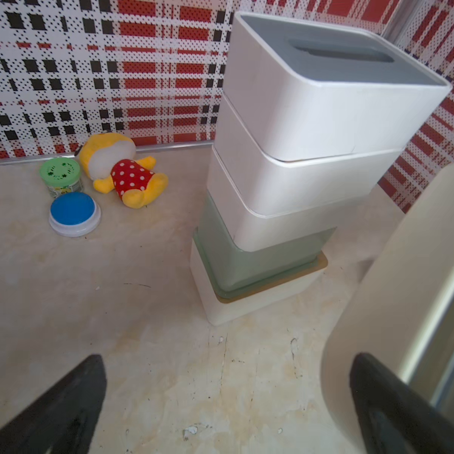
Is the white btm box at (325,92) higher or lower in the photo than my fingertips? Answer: higher
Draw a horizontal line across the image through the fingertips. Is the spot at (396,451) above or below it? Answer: below
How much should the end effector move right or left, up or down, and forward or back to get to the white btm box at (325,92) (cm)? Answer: right by 6.6 cm, up by 8.5 cm and forward by 12.7 cm
